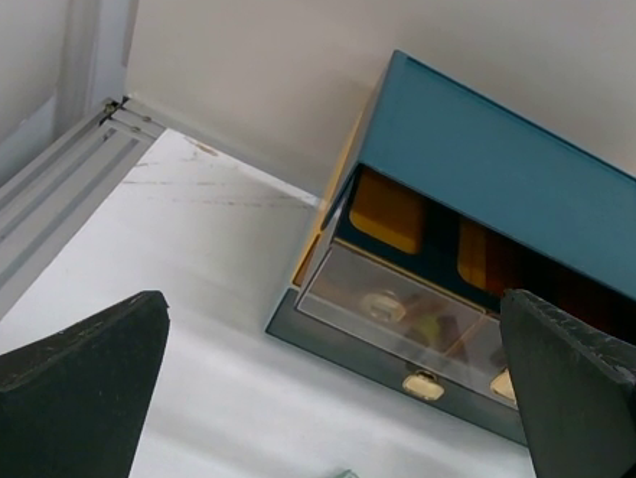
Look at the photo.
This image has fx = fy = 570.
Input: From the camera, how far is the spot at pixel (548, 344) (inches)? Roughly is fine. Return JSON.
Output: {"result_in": 4}
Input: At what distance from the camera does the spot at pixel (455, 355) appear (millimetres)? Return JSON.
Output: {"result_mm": 523}
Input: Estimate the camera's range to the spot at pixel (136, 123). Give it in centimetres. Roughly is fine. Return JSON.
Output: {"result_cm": 74}
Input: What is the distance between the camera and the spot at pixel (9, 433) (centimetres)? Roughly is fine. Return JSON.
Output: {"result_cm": 9}
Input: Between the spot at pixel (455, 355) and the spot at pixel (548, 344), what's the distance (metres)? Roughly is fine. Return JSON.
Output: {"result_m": 0.43}
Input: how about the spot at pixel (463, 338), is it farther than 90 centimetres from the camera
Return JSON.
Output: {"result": false}
